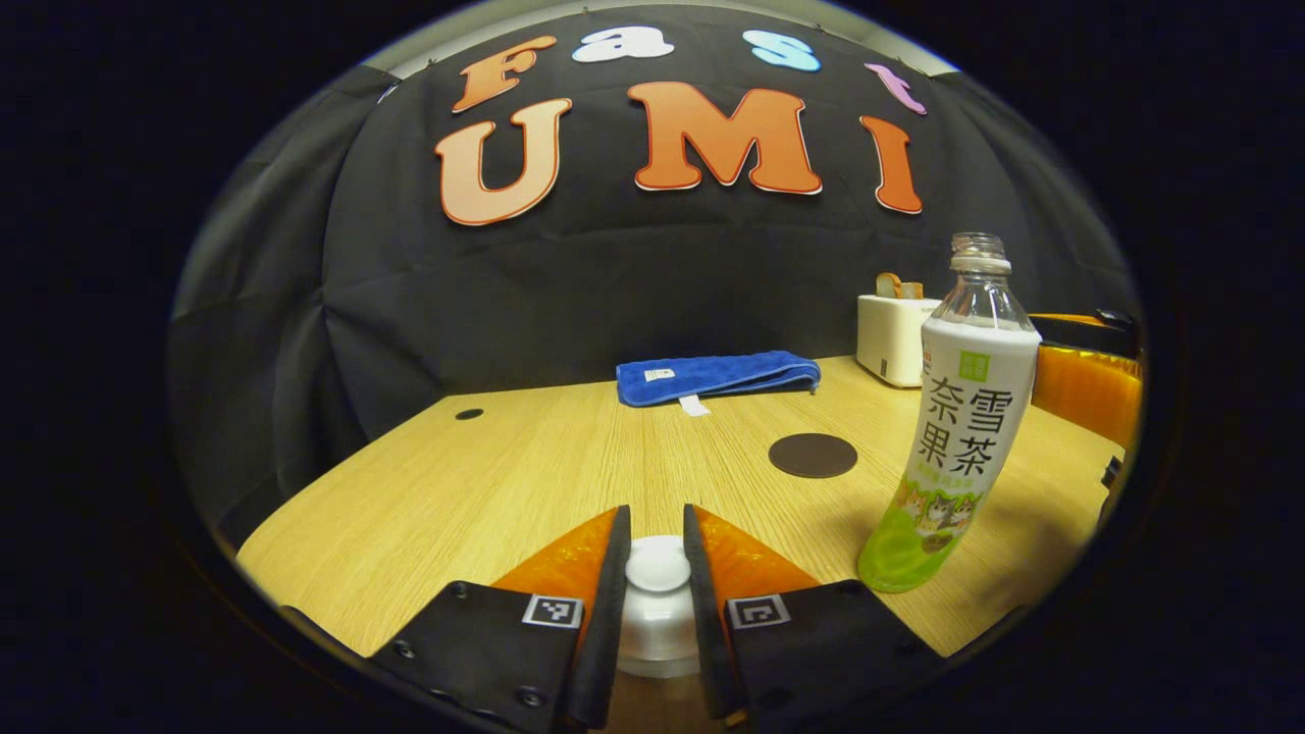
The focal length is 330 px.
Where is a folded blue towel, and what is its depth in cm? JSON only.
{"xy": [714, 375], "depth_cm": 53.9}
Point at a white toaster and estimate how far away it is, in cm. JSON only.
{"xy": [895, 336], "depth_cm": 40.5}
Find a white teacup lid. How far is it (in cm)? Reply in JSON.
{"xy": [658, 564], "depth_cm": 9.8}
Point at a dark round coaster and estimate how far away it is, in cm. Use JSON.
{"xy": [813, 455], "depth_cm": 29.9}
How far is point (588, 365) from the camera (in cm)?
63.5
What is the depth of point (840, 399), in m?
0.425
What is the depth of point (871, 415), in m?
0.358
